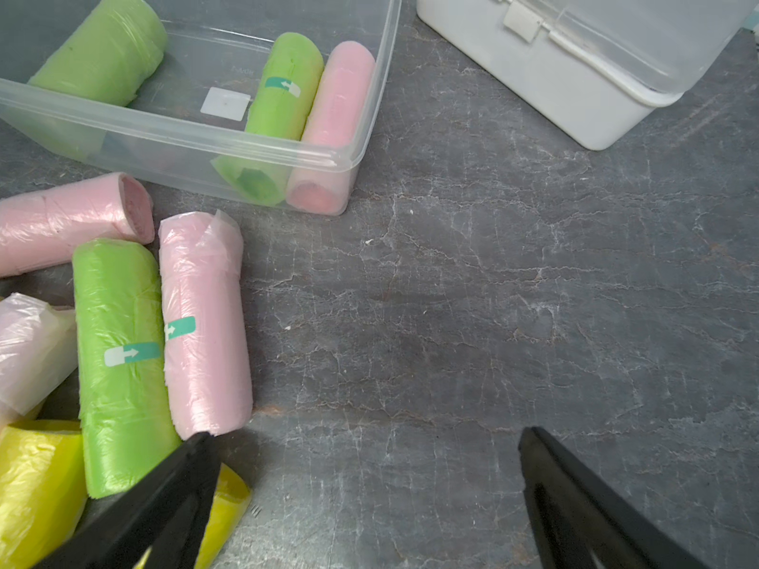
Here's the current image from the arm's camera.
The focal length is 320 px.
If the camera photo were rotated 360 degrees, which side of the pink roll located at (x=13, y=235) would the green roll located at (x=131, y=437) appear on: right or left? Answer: Right
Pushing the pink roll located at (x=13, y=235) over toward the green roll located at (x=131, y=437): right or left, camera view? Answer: Right
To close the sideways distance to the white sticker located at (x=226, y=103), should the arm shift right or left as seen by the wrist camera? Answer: Left
